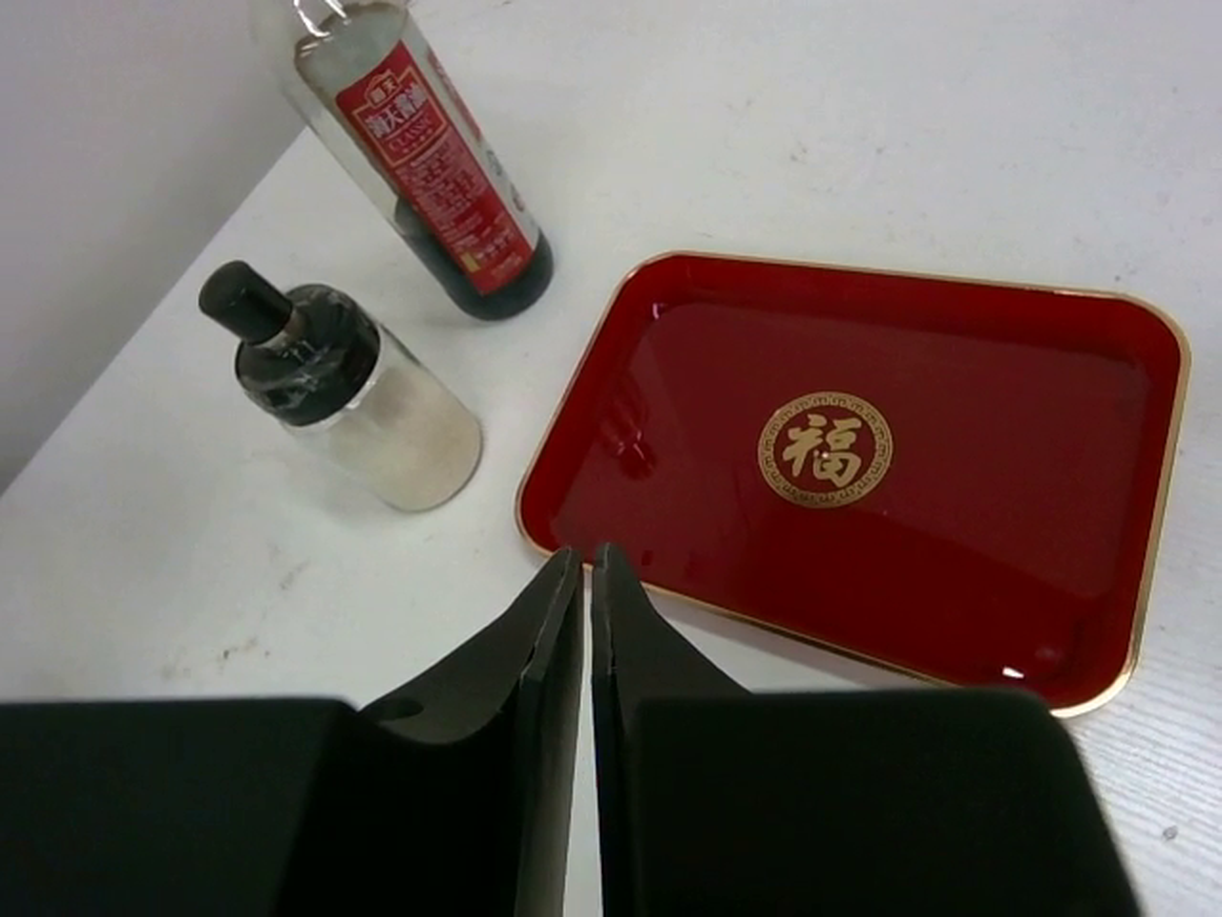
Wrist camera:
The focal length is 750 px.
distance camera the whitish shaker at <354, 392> Close to 30.9 cm.
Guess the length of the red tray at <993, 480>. Around 24.1 cm, longest side.
